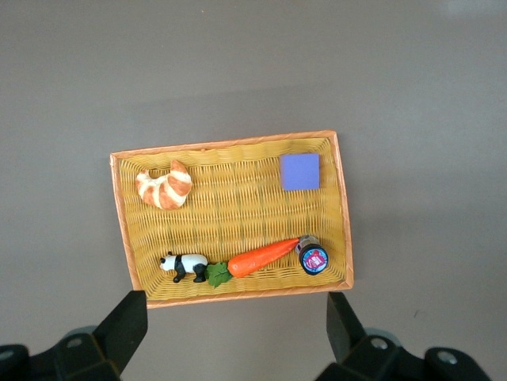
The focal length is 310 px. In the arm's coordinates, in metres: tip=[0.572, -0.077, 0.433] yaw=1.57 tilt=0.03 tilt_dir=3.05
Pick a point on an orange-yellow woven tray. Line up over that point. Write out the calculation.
Orange-yellow woven tray: at (238, 206)
Going straight down, the gripper lands at: (250, 213)
Error right in the image ≈ -0.023 m
Error up in the image ≈ 0.014 m
Image right, in the arm's axes = (cos(yaw), sin(yaw)) = (cos(1.57), sin(1.57)) = (0.001, 1.000)
Image up, in the arm's axes = (-sin(yaw), cos(yaw)) = (-1.000, 0.001)
Move = error right × image right + error up × image up = -0.023 × (0.001, 1.000) + 0.014 × (-1.000, 0.001) = (-0.014, -0.023) m
Goal = tip + move = (0.572, -0.077) + (-0.014, -0.023) = (0.558, -0.100) m
Length of the move = √((-0.014)² + (-0.023)²) = 0.027 m
Lined up before the move (within 0.02 m)? 0.027 ≥ 0.02, so no
